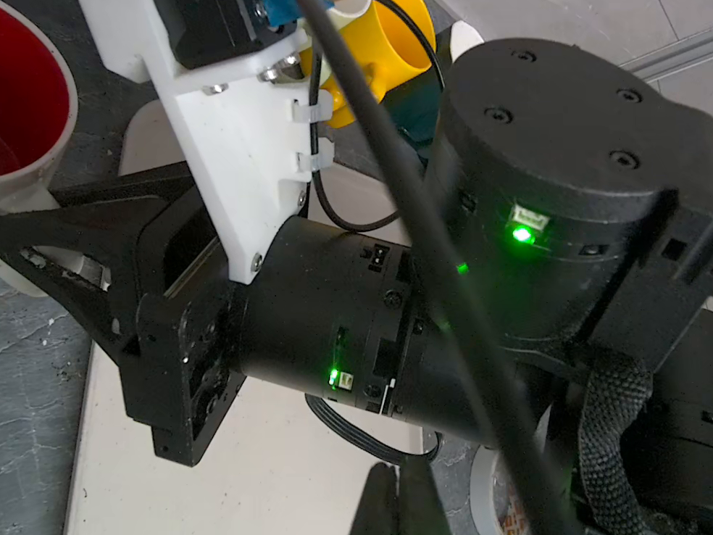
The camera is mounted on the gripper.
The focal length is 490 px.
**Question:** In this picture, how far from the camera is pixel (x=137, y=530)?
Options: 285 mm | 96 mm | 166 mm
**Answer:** 285 mm

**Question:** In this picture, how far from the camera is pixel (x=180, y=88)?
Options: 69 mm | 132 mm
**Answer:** 132 mm

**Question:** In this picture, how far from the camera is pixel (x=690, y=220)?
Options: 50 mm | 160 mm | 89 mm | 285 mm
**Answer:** 89 mm

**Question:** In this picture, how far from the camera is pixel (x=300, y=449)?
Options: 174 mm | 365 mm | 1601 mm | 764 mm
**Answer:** 365 mm

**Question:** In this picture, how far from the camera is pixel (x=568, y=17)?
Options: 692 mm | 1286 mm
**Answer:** 692 mm

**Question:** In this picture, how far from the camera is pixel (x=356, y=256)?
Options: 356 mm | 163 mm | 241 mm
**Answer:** 163 mm

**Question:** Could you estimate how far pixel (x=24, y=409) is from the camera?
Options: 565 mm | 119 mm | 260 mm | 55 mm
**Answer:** 260 mm

